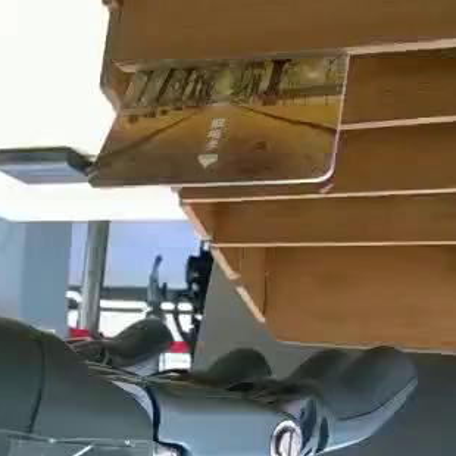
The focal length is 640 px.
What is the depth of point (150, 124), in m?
0.14
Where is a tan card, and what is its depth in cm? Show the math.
Pixel: (225, 122)
Edge pixels: (113, 127), (339, 117)
Size in the image = sqrt((339 - 113)^2 + (127 - 117)^2) = 226 px
True size ≈ 5.2 cm
Depth = focal length * true size / size in the image = 640 * 5.2 / 226 = 14.7 cm
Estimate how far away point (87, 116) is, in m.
0.42
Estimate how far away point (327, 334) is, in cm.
25.0
